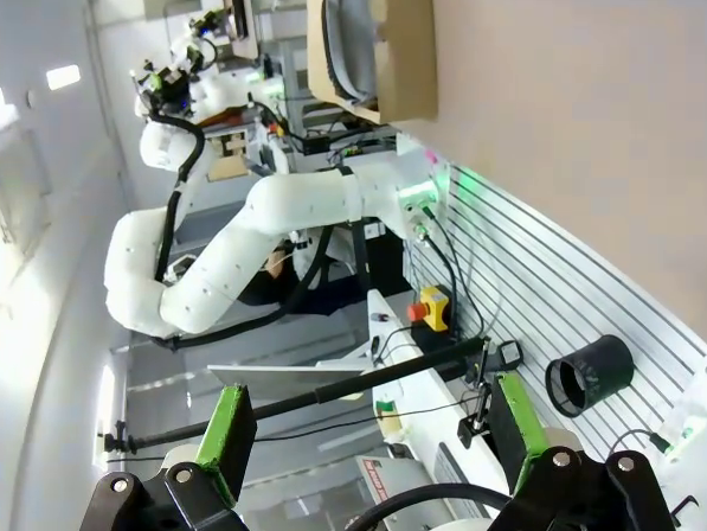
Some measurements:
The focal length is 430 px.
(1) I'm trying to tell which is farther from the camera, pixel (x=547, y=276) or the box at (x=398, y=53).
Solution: pixel (x=547, y=276)
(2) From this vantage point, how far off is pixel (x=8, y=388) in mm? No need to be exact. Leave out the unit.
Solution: 1756
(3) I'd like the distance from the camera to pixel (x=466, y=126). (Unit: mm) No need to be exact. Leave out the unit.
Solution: 495
